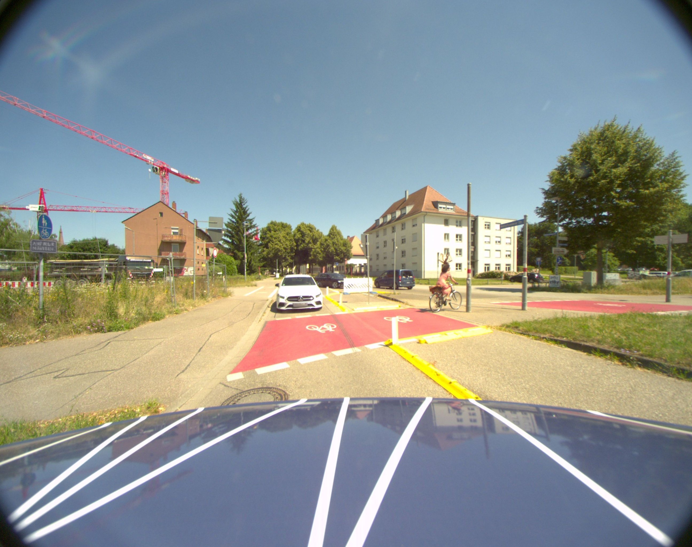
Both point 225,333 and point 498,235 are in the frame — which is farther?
point 498,235

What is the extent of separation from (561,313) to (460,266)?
3858 cm

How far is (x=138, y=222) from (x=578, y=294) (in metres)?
54.0

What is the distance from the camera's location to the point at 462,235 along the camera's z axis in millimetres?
45586

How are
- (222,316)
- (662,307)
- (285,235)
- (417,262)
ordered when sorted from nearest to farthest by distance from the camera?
(222,316)
(662,307)
(417,262)
(285,235)

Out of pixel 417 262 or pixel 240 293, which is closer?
pixel 240 293

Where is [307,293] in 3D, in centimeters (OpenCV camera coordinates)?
(-156, 66, 944)

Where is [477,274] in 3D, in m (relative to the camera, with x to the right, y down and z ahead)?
(22.98, -0.21, 42.93)

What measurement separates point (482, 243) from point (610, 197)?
3182cm

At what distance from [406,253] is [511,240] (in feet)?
73.3

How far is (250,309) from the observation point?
1036 cm

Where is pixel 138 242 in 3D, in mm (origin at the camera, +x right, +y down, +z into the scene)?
(-32918, -5343, 38382)

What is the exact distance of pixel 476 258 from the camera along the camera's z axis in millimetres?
47488

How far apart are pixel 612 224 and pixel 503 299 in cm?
1180

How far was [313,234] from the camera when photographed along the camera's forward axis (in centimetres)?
6823

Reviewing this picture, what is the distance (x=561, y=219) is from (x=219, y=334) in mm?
25189

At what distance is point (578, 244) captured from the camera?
62.2ft

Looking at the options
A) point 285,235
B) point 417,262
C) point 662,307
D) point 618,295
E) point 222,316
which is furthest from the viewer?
point 285,235

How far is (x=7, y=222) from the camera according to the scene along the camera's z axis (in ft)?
134

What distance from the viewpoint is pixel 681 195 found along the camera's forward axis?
1556 centimetres

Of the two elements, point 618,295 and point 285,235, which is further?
point 285,235

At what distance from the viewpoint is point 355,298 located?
14.7 m

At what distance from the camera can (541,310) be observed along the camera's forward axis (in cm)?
1007
